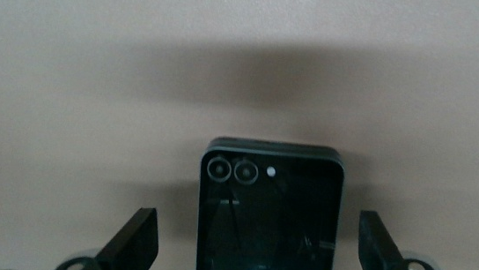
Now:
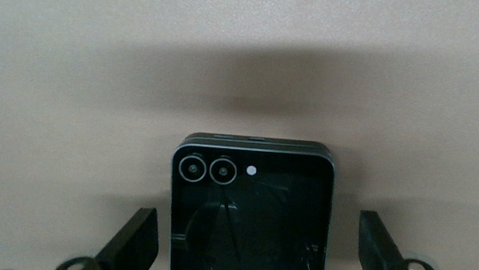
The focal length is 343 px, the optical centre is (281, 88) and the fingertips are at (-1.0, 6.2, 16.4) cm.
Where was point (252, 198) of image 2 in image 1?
[270, 196]
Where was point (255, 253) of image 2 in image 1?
[270, 248]
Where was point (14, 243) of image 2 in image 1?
[37, 223]
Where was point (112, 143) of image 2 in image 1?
[134, 134]
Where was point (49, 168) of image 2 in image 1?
[75, 156]
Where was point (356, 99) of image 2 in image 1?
[364, 95]
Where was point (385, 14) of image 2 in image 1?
[394, 15]
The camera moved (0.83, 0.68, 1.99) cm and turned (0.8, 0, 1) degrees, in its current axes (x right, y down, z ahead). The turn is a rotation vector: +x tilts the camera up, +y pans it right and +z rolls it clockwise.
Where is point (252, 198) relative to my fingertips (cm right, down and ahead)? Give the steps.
In image 1: (270, 196)
Lens distortion: small
Without the rotation = (270, 196) rotated by (-0.8, 0, -1) degrees = (272, 201)
Disparity in x = 272 − 252 = 20 px
Pixels from centre = 272 − 281 = -9 px
Depth = (focal length × move right − pixels from centre × move ahead) / disparity = (343 × 0.83 − (-9) × 1.99) / 20 = (284.69 − (-17.91)) / 20 = 302.6 / 20 = 15.1 cm
Right of the camera = (x − centre x) × depth / focal length = (252 − 281) × 15.1 / 343 = -1.3 cm
Down from the camera = (y − centre y) × depth / focal length = (198 − 88) × 15.1 / 343 = 4.8 cm
Offset = (right, down, depth) − fingertips = (-1.3, 4.8, 15.1) − (-1.0, 6.2, 16.4) = (-0.3, -1.4, -1.3) cm
If I closed now, would that point be between the fingertips? maybe
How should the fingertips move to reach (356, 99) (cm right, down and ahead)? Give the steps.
In image 1: (364, 95)
Lens distortion: small
Without the rotation = (364, 95) rotated by (-0.8, 0, -1) degrees = (364, 98)
Disparity in x = 364 − 356 = 8 px, too small to triangulate
Depth ≈ 15.4 cm
Right of the camera = (x − centre x) × depth / focal length = (356 − 281) × 15.4 / 343 = 3.4 cm
Down from the camera = (y − centre y) × depth / focal length = (99 − 88) × 15.4 / 343 = 0.5 cm
Offset = (right, down, depth) − fingertips = (3.4, 0.5, 15.4) − (-1.0, 6.2, 16.4) = (4.4, -5.7, -1.0) cm
If I closed now, would that point be between the fingertips? no
